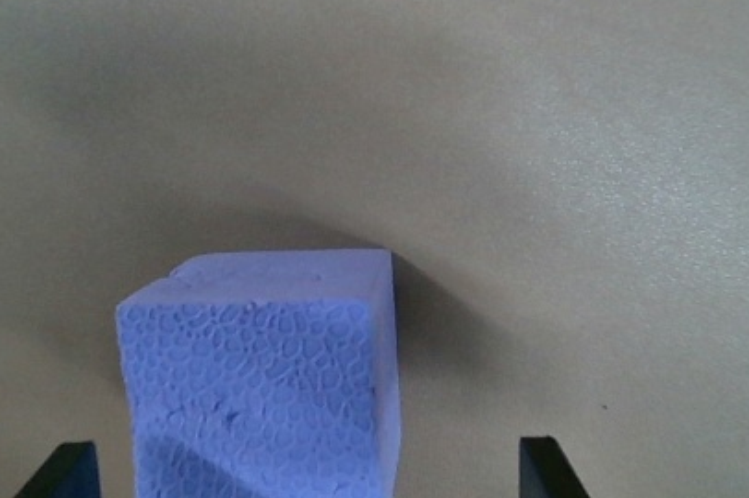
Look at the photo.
Query: Which way should you move, and how far in each direction, so you point directly at the purple block located at [257, 353], in m? A rough figure will do. Format: JSON Count right and up as positive.
Result: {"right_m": -0.01, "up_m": 0.03}
Query: What distance separates the purple block located at [257, 353] from the camera, in m? A rough figure will do. Format: JSON
Result: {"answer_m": 0.15}
